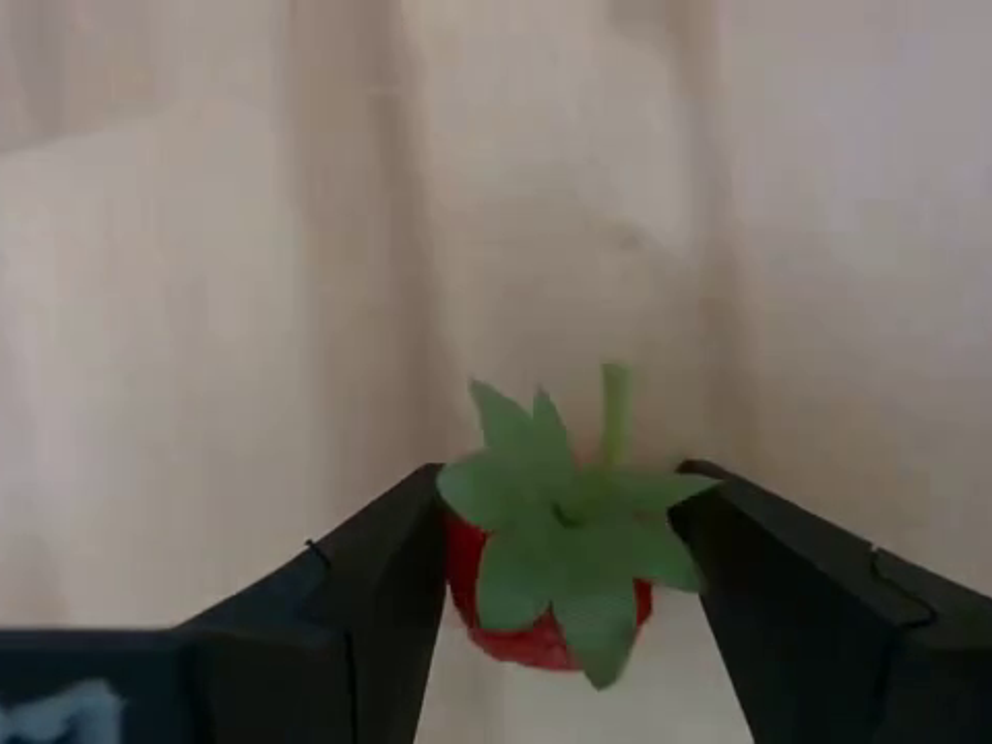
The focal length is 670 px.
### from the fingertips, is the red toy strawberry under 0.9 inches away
Yes.

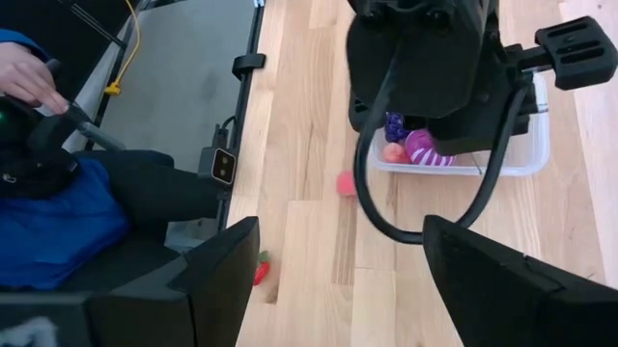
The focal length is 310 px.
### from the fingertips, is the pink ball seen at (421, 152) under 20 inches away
Yes.

